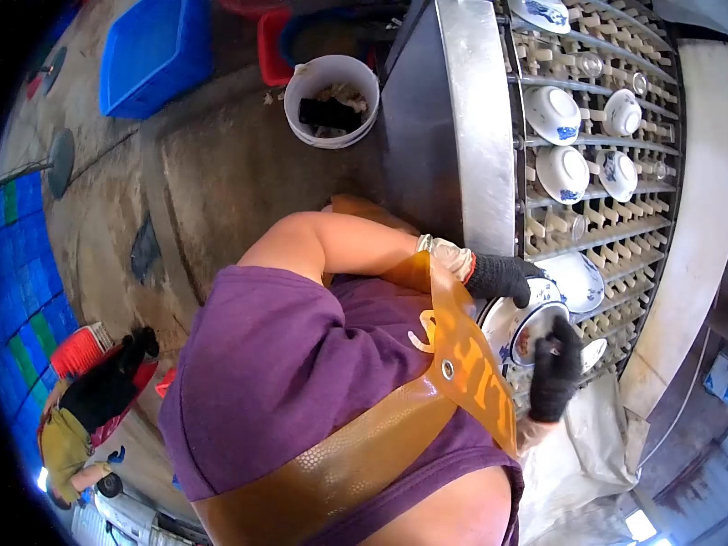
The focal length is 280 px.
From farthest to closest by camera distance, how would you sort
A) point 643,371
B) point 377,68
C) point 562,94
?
point 377,68
point 643,371
point 562,94

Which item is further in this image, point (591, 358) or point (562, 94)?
point (591, 358)

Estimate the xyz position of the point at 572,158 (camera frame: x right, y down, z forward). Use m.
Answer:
(0.323, -0.186, 0.325)

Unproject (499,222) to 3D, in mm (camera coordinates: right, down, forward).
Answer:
(189, -72, 356)

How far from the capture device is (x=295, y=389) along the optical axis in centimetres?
11.7

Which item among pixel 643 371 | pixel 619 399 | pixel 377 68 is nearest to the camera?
pixel 643 371

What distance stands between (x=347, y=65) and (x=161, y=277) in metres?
1.359

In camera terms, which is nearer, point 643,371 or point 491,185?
point 491,185

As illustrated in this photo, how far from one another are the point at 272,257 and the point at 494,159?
0.293 m

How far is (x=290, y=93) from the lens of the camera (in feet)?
2.408

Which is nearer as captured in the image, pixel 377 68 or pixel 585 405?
pixel 585 405

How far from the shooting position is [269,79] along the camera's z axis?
84.1 cm

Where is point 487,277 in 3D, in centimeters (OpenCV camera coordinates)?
(14.8, 0.6, 31.4)

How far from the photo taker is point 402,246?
0.325 meters

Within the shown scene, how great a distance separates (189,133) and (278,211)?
64.6 cm

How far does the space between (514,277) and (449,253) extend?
3.49 inches

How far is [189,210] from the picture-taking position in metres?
1.179

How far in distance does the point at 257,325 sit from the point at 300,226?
6.52 inches

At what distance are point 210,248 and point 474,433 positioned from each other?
1424mm

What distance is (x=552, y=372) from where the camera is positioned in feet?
0.905

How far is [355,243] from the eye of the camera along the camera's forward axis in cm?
31.4

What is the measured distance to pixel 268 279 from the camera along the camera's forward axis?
0.608 ft

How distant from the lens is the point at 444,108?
307 mm
